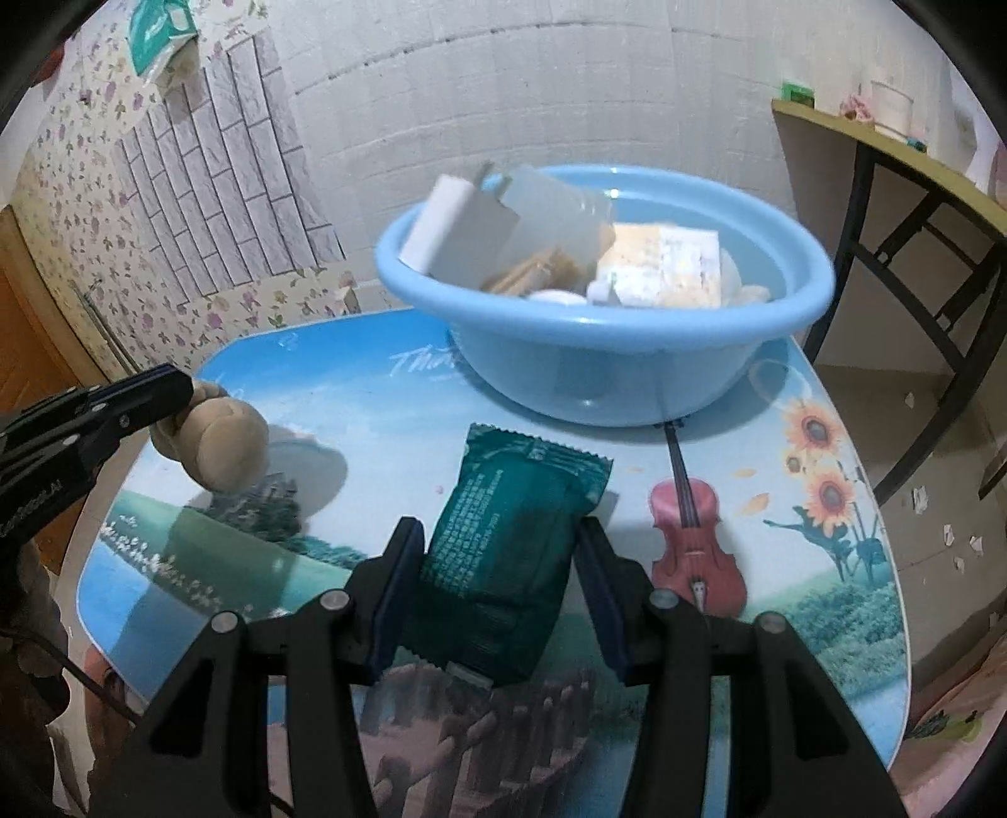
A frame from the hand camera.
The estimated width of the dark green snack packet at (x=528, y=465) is 0.041m.
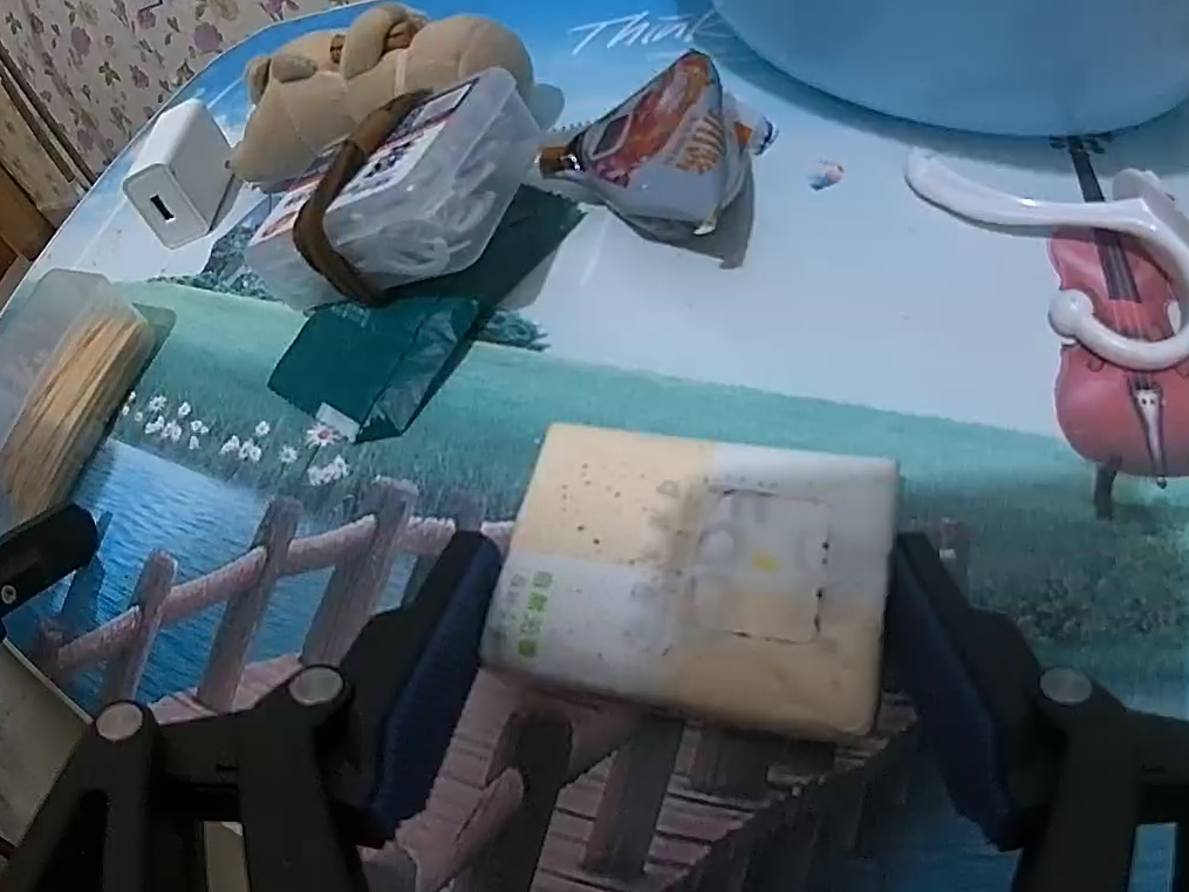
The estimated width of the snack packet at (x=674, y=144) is 0.040m.
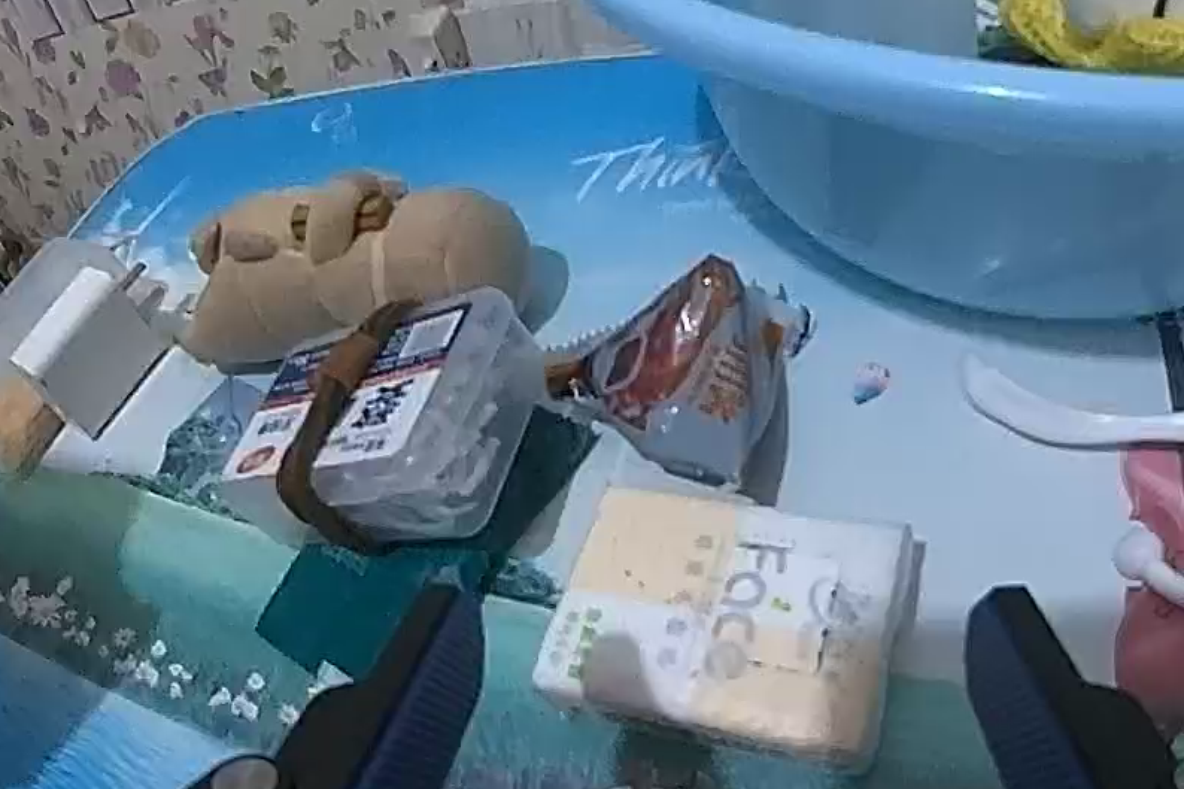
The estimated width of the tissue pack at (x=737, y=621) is 0.062m.
